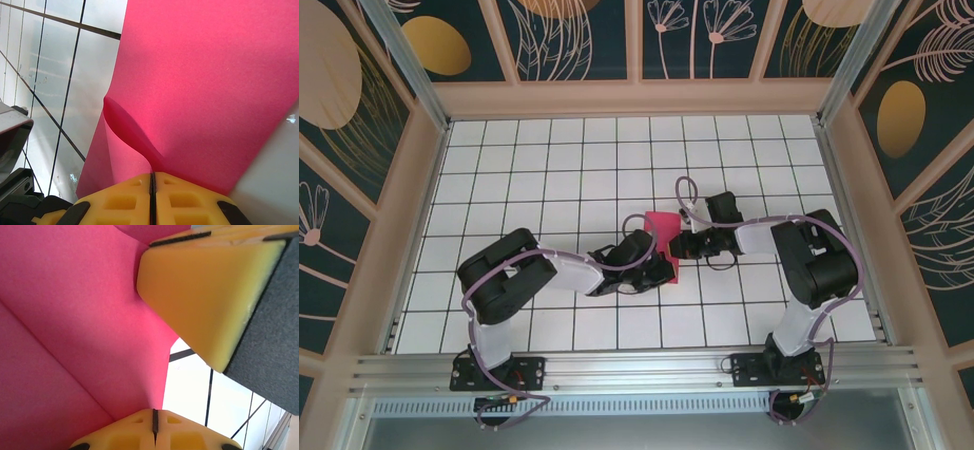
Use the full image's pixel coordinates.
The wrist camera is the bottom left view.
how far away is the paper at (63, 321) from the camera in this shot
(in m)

roughly 0.061 meters

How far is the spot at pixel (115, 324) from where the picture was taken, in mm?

roughly 75 millimeters

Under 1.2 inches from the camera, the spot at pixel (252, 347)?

no

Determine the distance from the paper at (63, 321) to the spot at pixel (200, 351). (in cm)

roughly 4.0 centimeters

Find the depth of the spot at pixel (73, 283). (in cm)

roughly 6.1 centimeters

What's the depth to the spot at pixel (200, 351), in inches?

roughly 2.3 inches

